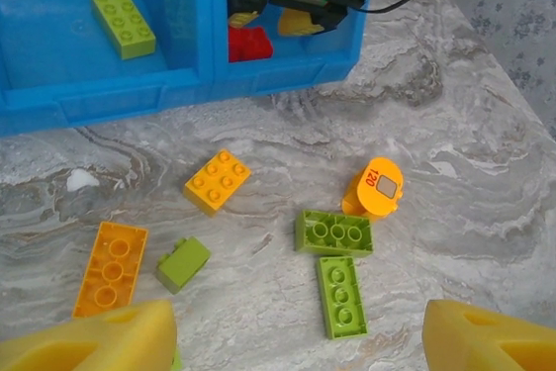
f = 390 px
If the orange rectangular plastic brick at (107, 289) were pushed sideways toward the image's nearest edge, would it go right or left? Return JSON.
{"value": "left"}
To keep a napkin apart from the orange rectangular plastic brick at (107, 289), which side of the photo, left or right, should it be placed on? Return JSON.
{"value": "right"}
